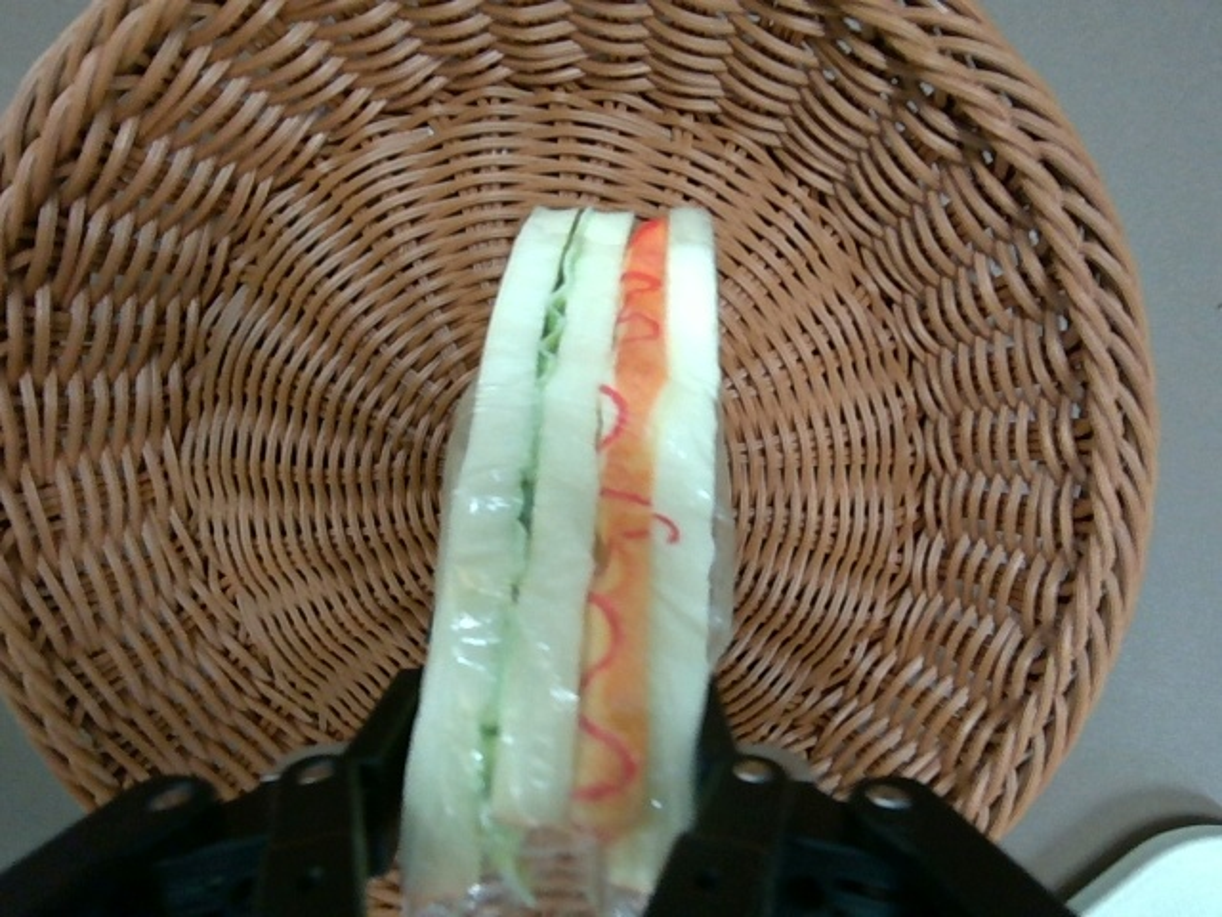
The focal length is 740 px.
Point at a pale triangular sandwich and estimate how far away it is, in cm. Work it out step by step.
Pixel: (571, 575)
Endpoints: (440, 546), (727, 588)
Apparent size = sqrt((727 - 440)^2 + (588 - 546)^2) = 290 px
True size ≈ 5.6 cm
Distance from the camera = focal length * true size / apparent size = 740 * 5.6 / 290 = 14.3 cm
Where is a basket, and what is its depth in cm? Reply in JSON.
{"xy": [915, 251], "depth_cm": 19.0}
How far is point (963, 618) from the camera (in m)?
0.20
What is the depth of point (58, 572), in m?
0.20
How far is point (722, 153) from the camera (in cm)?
19.9
